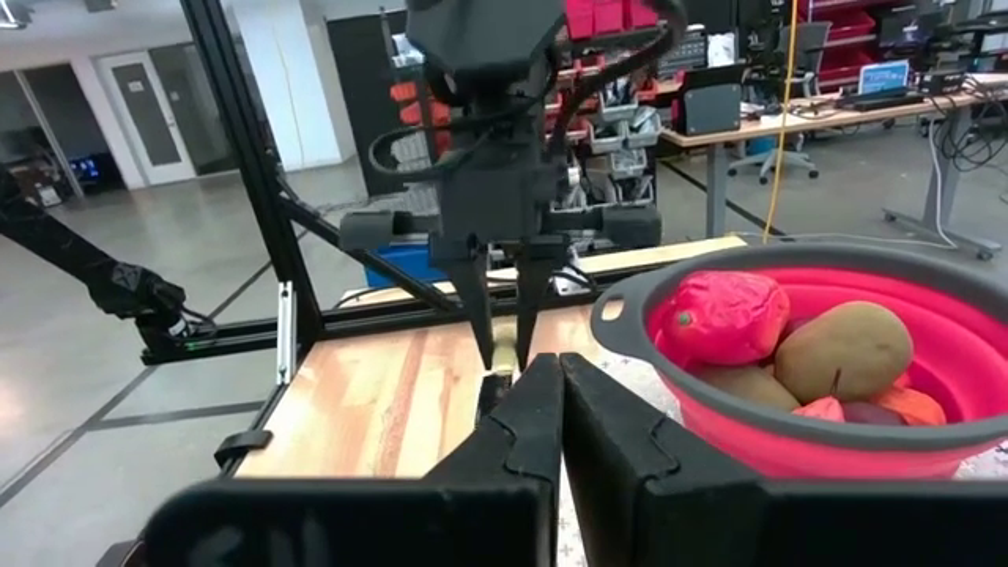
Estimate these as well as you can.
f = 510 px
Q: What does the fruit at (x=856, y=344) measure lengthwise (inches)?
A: Approximately 2.8 inches.
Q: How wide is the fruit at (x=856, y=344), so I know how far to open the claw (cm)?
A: Just about 5.0 centimetres.
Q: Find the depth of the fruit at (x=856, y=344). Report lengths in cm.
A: About 26.4 centimetres.
